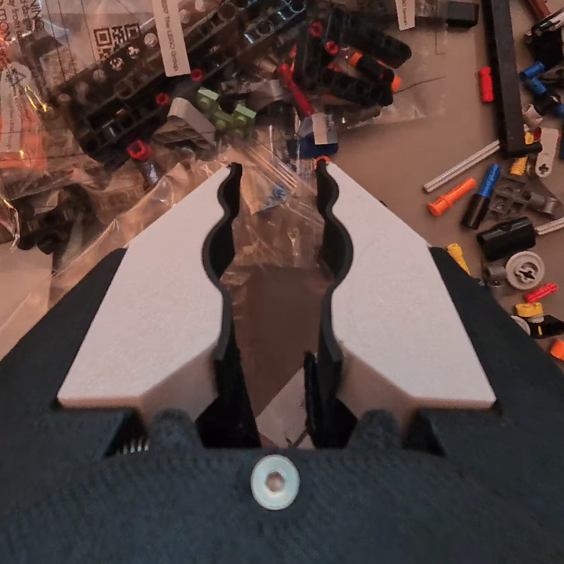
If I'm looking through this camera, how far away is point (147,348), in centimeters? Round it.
7cm
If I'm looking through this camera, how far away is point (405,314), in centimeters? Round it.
8cm
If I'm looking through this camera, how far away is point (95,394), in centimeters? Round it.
7cm
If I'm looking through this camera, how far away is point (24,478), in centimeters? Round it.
6cm
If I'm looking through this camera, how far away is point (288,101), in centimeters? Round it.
15cm
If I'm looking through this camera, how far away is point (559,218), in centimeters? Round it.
19cm
